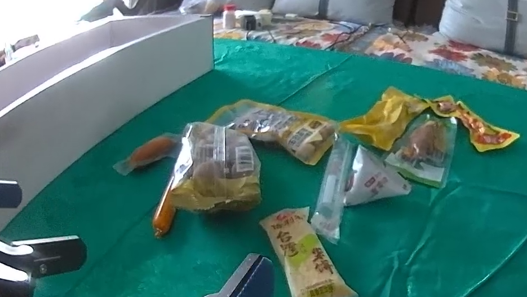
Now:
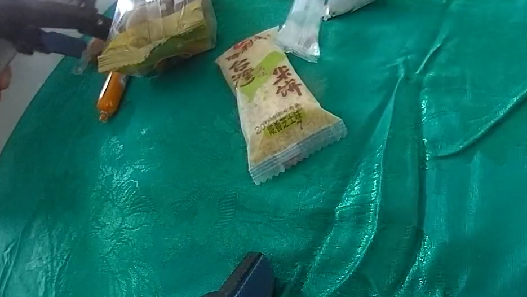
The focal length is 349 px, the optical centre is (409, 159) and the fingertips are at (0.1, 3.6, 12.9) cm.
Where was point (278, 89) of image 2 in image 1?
[316, 266]
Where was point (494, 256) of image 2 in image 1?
out of view
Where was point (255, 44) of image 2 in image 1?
[295, 222]
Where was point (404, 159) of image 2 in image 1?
out of view
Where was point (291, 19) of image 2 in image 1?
[322, 208]
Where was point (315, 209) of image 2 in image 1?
out of view
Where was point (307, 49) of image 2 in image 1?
[330, 233]
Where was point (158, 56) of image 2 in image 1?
[217, 207]
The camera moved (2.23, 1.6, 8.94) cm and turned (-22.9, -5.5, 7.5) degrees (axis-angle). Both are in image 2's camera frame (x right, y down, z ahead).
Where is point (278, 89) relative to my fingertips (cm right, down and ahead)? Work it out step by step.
Same point in image 1: (316, 266)
Lens distortion: small
Corrected for the turn = (316, 266) rotated by (22.9, 5.5, -7.5) degrees = (360, 131)
Parallax in x = 360 - 278 = 82 px
Pixels from centre = 360 - 409 = -49 px
Depth = (focal length × move right - pixels from centre × move ahead) / parallax = (349 × 2.23 - (-49) × 8.94) / 82 = (778.27 - (-438.06)) / 82 = 1216.33 / 82 = 14.8 cm
Right of the camera ≈ -6.0 cm
Down from the camera ≈ -3.2 cm
From the fingertips = (right, down, depth) - fingertips = (-6.0, -3.2, 14.8) - (0.1, 3.6, 12.9) = (-6.1, -6.8, 1.9) cm
Between the fingers? no
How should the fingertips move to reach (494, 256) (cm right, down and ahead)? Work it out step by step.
Same point in image 1: out of view, so can't triangulate
Depth ≈ 11.6 cm
Right of the camera ≈ 3.0 cm
Down from the camera ≈ 3.4 cm
From the fingertips = (right, down, depth) - fingertips = (3.0, 3.4, 11.6) - (0.1, 3.6, 12.9) = (2.9, -0.2, -1.3) cm
Between the fingers? maybe
